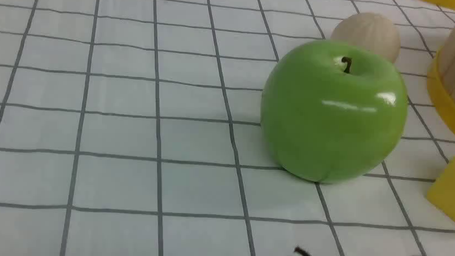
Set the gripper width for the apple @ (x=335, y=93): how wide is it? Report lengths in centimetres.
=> 7.7 cm
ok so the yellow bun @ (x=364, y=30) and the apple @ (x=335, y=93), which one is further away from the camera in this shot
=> the yellow bun
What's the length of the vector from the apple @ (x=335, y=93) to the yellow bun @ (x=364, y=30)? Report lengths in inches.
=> 5.9 in
